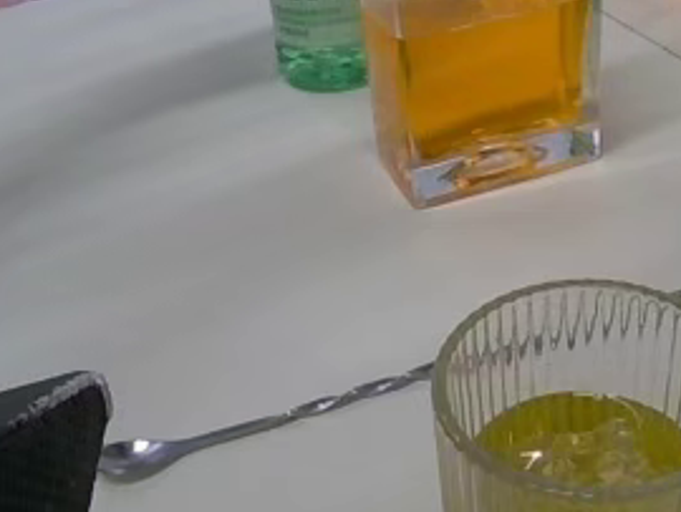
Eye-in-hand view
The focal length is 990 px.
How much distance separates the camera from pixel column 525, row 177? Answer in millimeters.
about 449 mm
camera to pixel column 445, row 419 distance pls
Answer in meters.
about 0.218 m
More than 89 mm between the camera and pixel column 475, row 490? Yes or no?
yes
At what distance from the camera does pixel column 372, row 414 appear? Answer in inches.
about 13.3 in
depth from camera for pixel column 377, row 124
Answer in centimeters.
about 46.6 cm
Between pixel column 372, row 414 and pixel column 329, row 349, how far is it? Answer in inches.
about 1.6 in
